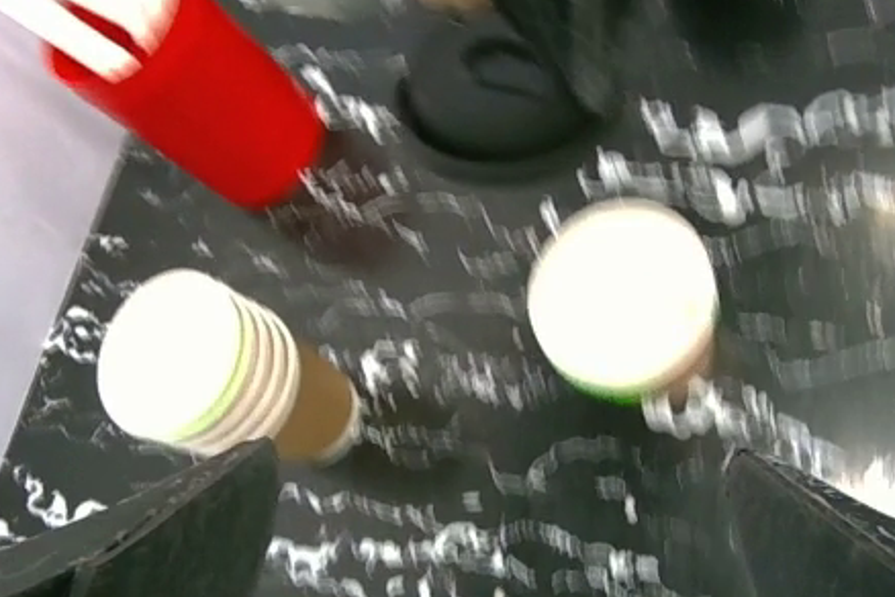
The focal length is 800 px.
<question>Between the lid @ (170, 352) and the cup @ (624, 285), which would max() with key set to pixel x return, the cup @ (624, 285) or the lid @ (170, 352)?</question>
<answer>The cup.</answer>
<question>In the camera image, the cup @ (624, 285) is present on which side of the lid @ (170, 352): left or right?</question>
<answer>Right.</answer>
